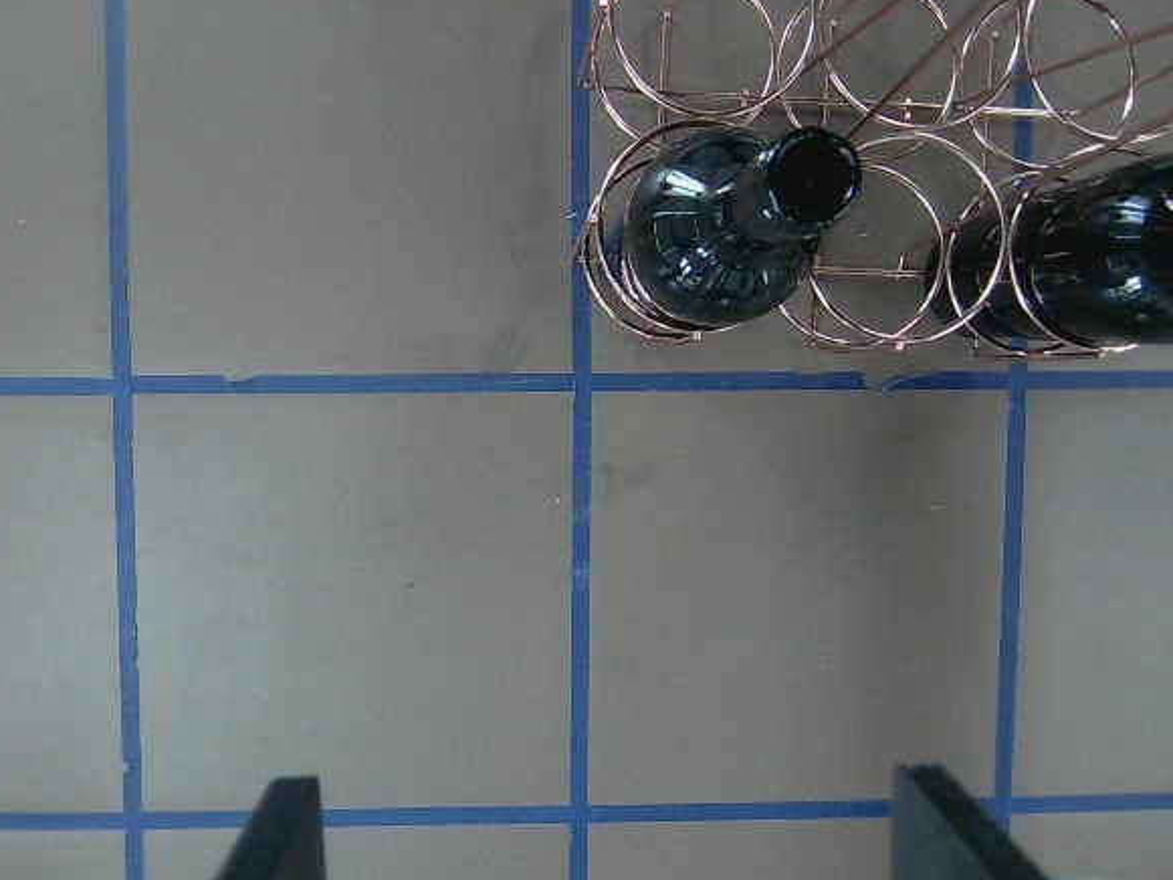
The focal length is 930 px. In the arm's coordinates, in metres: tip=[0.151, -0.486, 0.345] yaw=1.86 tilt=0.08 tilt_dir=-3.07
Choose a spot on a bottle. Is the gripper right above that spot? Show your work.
Bottle: at (731, 208)
Where the gripper would land: (545, 544)
Gap right in the image ~ 0.054 m
Gap up in the image ~ 0.130 m
Image right, in the arm's axes = (cos(yaw), sin(yaw)) = (cos(1.86), sin(1.86)) = (-0.285, 0.958)
Image up, in the arm's axes = (-sin(yaw), cos(yaw)) = (-0.958, -0.285)
Move = gap right * image right + gap up * image up = 0.054 * (-0.285, 0.958) + 0.130 * (-0.958, -0.285) = (-0.140, 0.015) m
New position = tip + move = (0.151, -0.486) + (-0.140, 0.015) = (0.011, -0.471) m
Length of the move = sqrt((-0.140)**2 + 0.015**2) = 0.141 m
Lined up (within 0.02 m)? 0.141 >= 0.02, so no
